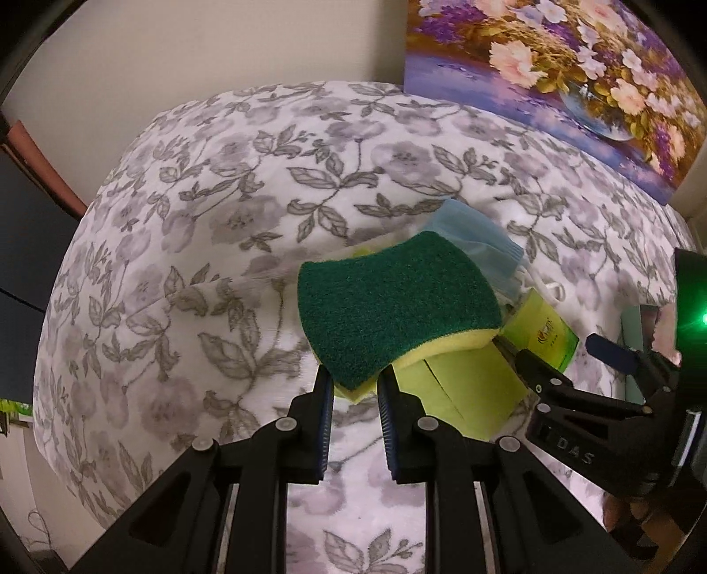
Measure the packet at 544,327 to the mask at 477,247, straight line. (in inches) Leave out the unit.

3.1

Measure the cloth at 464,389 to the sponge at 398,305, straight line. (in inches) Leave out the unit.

3.8

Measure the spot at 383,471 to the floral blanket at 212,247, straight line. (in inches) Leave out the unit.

9.3

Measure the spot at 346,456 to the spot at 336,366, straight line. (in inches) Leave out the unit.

3.8

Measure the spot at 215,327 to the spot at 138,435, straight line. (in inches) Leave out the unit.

5.4

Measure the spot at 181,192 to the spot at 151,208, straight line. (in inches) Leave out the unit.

1.9

